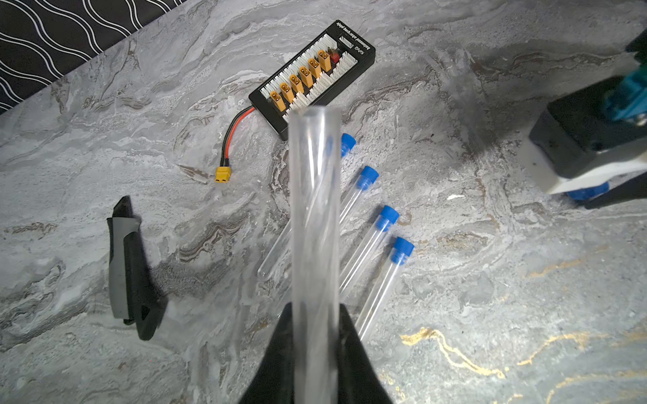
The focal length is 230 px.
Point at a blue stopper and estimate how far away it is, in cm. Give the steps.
Pixel: (369, 174)
Opposite edges: (359, 189), (373, 169)
Span in the image = √((373 - 359)² + (189 - 169)²) = 24 px
True span ≈ 2.2 cm
Depth = focal length × true span / span in the image = 230 × 2.2 / 24 = 21.1 cm
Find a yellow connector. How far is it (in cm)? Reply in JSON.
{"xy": [223, 171], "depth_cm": 25.1}
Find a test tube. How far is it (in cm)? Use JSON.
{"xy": [403, 247], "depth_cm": 19.6}
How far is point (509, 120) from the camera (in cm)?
22.3
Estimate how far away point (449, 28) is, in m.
0.266
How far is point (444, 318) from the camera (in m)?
0.186
